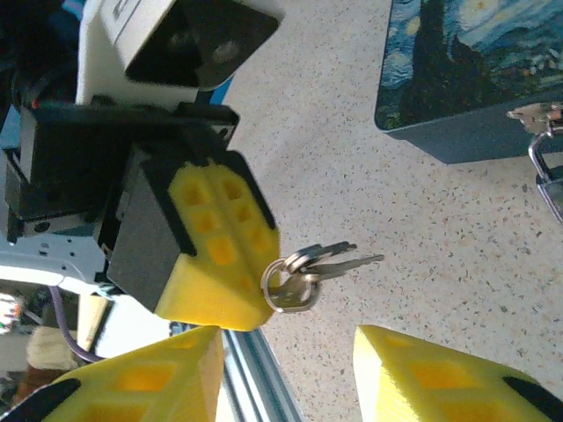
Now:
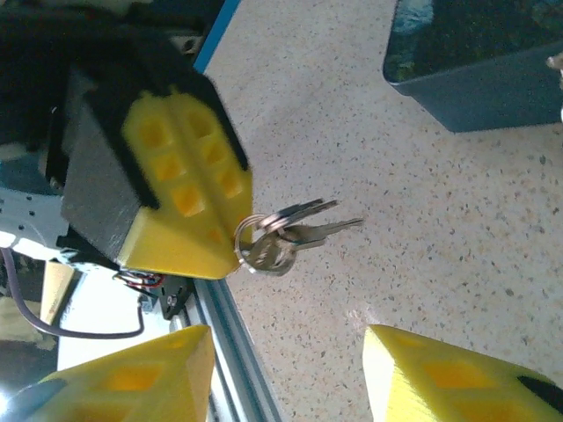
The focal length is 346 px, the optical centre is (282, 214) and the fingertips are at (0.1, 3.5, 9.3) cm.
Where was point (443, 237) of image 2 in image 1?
[443, 260]
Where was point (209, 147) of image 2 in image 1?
[240, 208]
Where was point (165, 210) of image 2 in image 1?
[202, 257]
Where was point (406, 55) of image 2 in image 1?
[393, 107]
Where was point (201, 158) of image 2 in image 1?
[232, 216]
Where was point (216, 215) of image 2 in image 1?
[247, 265]
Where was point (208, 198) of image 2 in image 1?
[239, 250]
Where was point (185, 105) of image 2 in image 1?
[220, 174]
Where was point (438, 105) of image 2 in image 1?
[429, 143]
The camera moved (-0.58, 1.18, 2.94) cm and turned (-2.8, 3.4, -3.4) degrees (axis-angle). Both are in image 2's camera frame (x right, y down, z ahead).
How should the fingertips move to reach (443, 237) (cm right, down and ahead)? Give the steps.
In image 1: (443, 260)
Lens distortion: small
With the camera's turn undone = (443, 260) rotated by (2.8, -3.4, 3.4) degrees = (415, 251)
Shift in x = 415 − 443 = -28 px
Pixels from centre = 415 − 282 = 133 px
Depth = (focal length × move right − pixels from centre × move ahead) / shift = (346 × (-0.58) − 133 × 2.94) / (-28) = (-200.68 − 391.02) / (-28) = -591.7 / (-28) = 21.1 cm
Right of the camera = (x − centre x) × depth / focal length = (443 − 282) × 21.1 / 346 = 9.8 cm
Down from the camera = (y − centre y) × depth / focal length = (237 − 214) × 21.1 / 346 = 1.4 cm
From the fingertips = (right, down, depth) − fingertips = (9.8, 1.4, 21.1) − (0.1, 3.5, 9.3) = (9.7, -2.1, 11.8) cm
Would the fingertips close on that exact spot? no
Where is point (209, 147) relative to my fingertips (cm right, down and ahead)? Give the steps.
In image 1: (240, 208)
Lens distortion: small
With the camera's turn undone = (240, 208) rotated by (2.8, -3.4, 3.4) degrees = (220, 188)
Shift in y = 188 − 147 = 41 px
Pixels from centre = 188 − 214 = -26 px
Depth = (focal length × move down − pixels from centre × move ahead) / shift = (346 × 1.18 − (-26) × 2.94) / 41 = (408.28 − (-76.44)) / 41 = 484.72 / 41 = 11.8 cm
Right of the camera = (x − centre x) × depth / focal length = (209 − 282) × 11.8 / 346 = -2.5 cm
Down from the camera = (y − centre y) × depth / focal length = (147 − 214) × 11.8 / 346 = -2.3 cm
From the fingertips = (right, down, depth) − fingertips = (-2.5, -2.3, 11.8) − (0.1, 3.5, 9.3) = (-2.6, -5.8, 2.5) cm
Would the fingertips close on that exact spot? no
